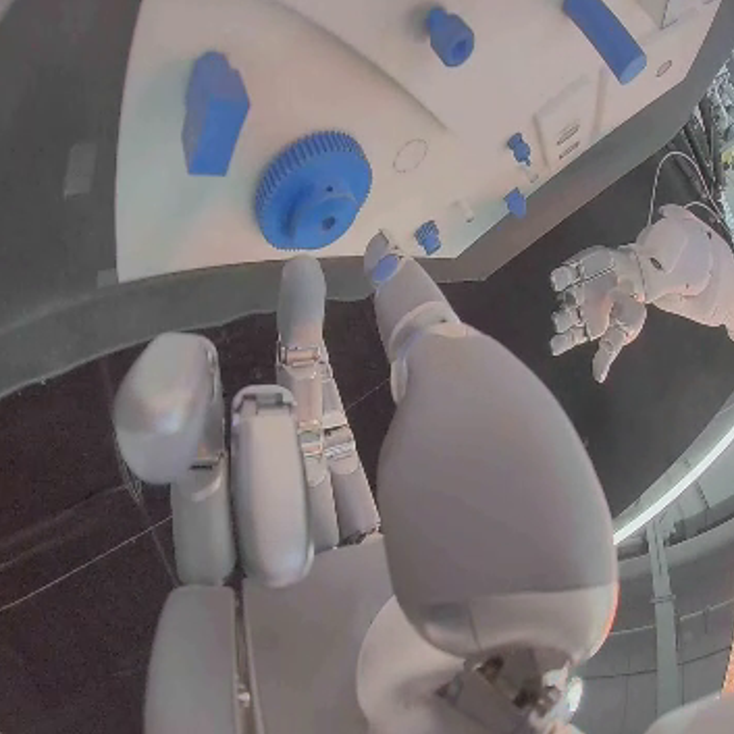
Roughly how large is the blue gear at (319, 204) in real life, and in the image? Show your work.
Real size ≈ 4.5 cm
Edge pixels: (290, 146), (336, 239)
Size in the image = √((336 - 290)² + (239 - 146)²) = 104 px
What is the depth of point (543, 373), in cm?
96.7
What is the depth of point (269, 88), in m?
0.072
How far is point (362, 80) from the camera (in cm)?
8.9
